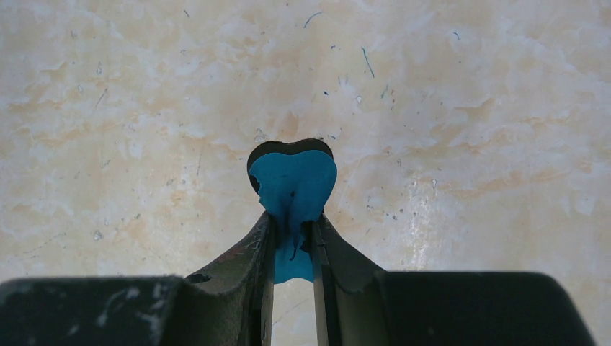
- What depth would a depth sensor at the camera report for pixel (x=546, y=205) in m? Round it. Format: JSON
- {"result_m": 0.23}
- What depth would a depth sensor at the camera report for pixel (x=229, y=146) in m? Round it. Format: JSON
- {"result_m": 0.25}
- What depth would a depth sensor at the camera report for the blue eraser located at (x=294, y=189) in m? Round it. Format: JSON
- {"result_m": 0.12}
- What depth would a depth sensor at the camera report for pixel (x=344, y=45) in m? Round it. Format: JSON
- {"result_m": 0.24}
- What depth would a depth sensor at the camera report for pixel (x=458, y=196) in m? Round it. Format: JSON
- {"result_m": 0.23}
